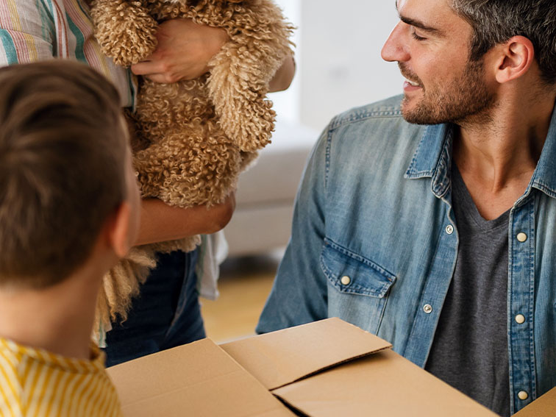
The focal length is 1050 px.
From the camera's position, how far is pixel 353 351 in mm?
1037

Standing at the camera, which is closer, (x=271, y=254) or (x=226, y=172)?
(x=226, y=172)

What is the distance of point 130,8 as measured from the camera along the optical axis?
1.38m

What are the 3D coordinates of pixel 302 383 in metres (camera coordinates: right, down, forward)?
(0.02, 0.16, 1.00)

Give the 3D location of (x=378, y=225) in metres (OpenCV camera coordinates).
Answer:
(0.15, 0.02, 1.54)

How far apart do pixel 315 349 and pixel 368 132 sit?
2.02 ft

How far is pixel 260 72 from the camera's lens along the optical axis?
1455 millimetres

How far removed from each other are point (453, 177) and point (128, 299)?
0.50 metres

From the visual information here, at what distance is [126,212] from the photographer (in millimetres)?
923

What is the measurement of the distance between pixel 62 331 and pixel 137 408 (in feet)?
0.35

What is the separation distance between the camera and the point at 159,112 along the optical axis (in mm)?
1468

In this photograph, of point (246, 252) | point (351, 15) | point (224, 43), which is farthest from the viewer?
point (351, 15)

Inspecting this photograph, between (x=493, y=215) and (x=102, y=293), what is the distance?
565 millimetres

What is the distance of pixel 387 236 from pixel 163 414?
64cm

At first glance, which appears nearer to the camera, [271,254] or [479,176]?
[479,176]

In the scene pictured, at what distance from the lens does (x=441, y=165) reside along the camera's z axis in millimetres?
1506

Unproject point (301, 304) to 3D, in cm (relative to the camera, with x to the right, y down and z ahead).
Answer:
(4, 15, 163)

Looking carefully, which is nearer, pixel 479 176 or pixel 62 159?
pixel 62 159

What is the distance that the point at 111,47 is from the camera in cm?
137

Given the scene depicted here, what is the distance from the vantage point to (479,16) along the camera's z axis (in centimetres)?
144

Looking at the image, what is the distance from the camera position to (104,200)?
2.93ft

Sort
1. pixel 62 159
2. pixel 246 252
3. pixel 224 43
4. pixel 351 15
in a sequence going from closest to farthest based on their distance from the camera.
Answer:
pixel 62 159 < pixel 224 43 < pixel 246 252 < pixel 351 15

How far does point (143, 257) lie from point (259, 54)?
13.0 inches
